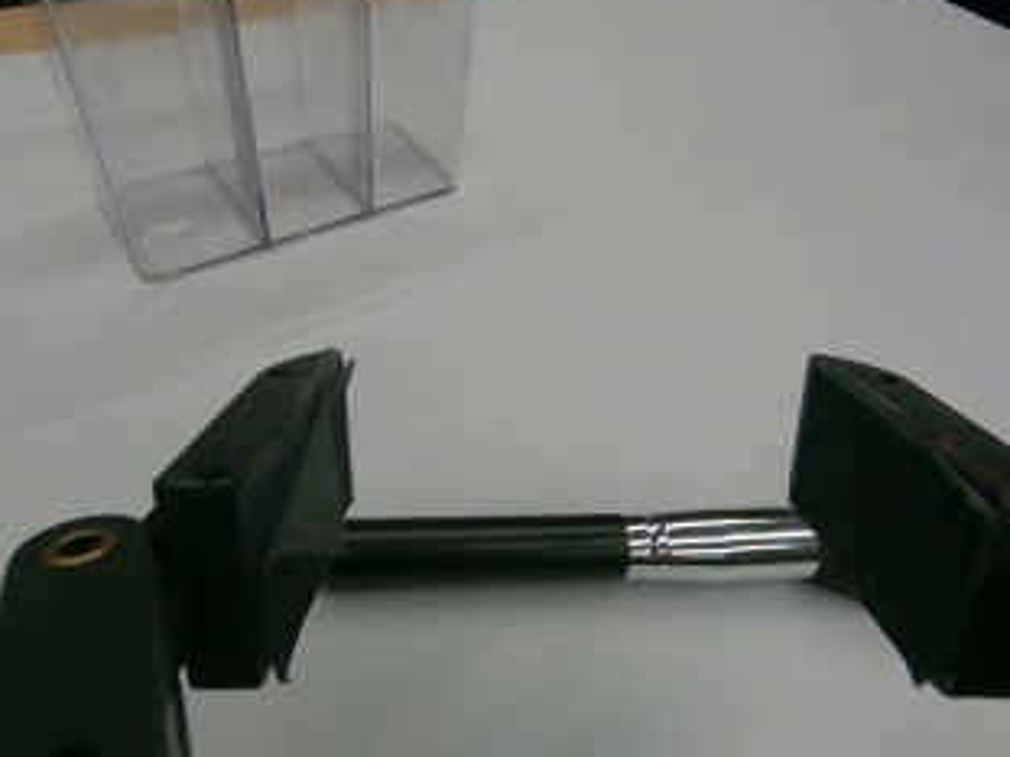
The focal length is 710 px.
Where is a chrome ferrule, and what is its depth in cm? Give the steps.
Location: (755, 544)
Edges: (722, 511), (722, 579)
Size in the image = 579 - 511 = 68 px
Actual size ≈ 1.7 cm
Depth = focal length * actual size / size in the image = 710 * 1.7 / 68 = 17.8 cm
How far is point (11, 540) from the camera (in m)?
0.172
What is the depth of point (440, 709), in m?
0.159
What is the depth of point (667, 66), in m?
0.401
